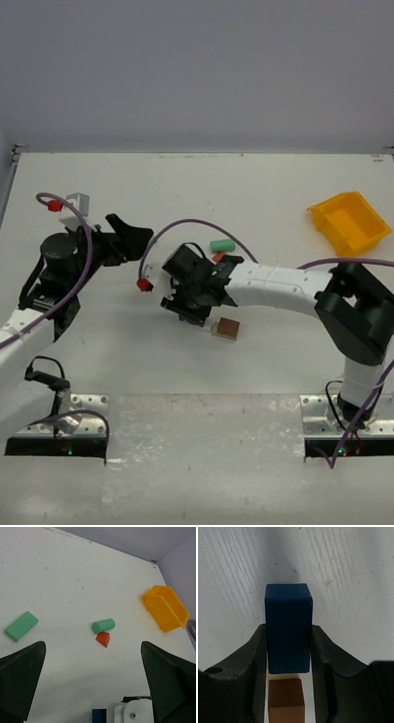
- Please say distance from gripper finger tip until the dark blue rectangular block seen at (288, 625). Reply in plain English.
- That's about 0.7 inches.
